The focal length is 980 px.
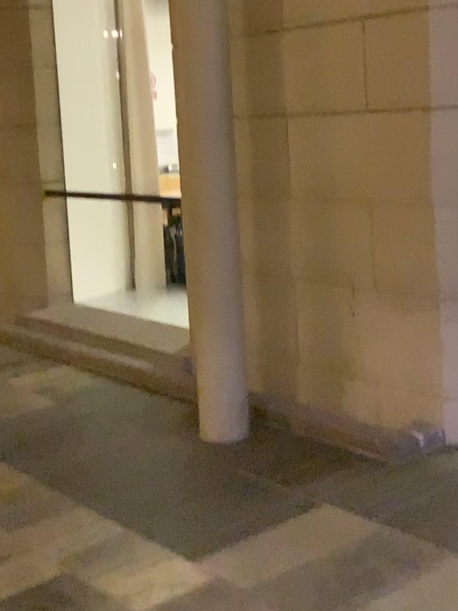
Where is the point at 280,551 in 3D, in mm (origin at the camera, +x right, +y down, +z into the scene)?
(165, 774, 3222)

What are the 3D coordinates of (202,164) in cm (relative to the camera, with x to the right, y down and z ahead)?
(-11, -59, 406)

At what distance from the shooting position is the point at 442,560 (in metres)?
3.11

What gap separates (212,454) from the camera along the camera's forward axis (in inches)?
161

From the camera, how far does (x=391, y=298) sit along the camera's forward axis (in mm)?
4162

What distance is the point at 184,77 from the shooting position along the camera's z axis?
4020 mm

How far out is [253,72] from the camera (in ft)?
15.0

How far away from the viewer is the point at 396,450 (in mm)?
4049

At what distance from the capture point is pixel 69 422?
4.56 m

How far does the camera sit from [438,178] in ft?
12.7

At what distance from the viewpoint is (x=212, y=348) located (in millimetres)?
4172

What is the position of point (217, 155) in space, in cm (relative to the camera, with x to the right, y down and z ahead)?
(-5, -63, 406)

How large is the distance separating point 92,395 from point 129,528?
1.60 m
